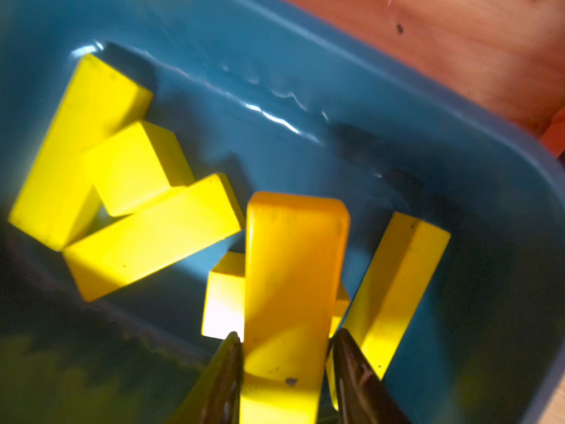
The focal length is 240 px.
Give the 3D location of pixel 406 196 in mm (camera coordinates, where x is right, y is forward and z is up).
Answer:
(66, 127, 8)

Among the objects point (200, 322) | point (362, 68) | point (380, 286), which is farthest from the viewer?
point (200, 322)

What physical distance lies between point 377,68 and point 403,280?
7.9cm

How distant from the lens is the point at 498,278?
3.49 inches

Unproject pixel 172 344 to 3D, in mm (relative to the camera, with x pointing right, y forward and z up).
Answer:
(-63, 144, -71)

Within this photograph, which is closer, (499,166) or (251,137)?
(499,166)

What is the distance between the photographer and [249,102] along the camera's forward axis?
5.09 inches

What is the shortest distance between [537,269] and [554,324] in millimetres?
15

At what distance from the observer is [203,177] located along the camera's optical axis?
13.4 cm

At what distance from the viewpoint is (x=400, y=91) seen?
0.07 meters

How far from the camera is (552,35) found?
118 mm

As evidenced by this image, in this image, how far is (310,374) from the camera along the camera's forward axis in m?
0.08

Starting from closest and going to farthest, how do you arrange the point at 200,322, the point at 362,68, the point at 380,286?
the point at 362,68 < the point at 380,286 < the point at 200,322

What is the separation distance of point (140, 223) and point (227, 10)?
9.4 centimetres

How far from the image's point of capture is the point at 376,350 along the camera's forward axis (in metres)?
0.11

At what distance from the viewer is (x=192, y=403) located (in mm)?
66

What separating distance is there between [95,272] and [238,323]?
7.9 centimetres

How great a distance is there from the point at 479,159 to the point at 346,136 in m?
0.06

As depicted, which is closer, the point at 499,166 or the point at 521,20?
the point at 499,166

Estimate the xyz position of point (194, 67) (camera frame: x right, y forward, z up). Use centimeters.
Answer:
(-4.6, 12.7, 7.1)

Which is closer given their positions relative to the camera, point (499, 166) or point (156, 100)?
point (499, 166)

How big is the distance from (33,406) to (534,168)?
7.53 inches

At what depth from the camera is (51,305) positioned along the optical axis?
0.14m
